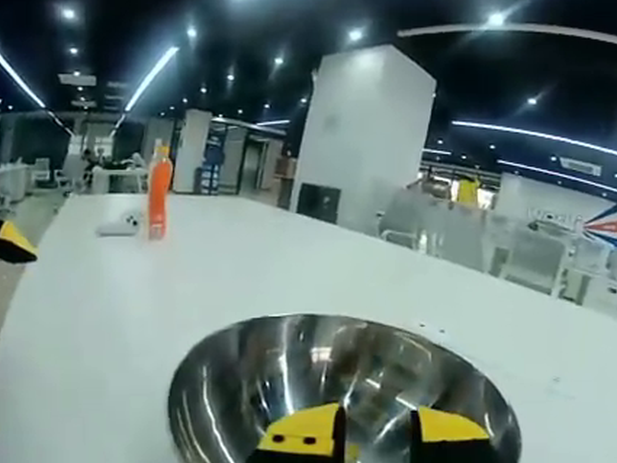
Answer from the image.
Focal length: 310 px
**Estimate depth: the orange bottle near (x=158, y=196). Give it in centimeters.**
71.1

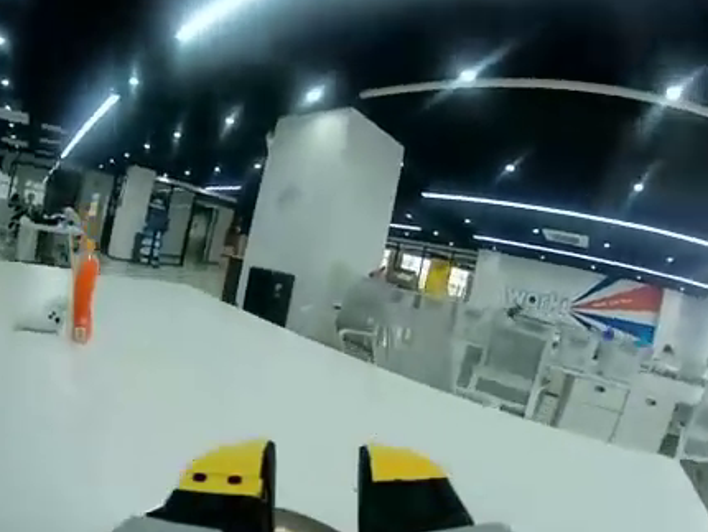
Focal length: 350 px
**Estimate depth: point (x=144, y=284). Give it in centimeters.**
154.8

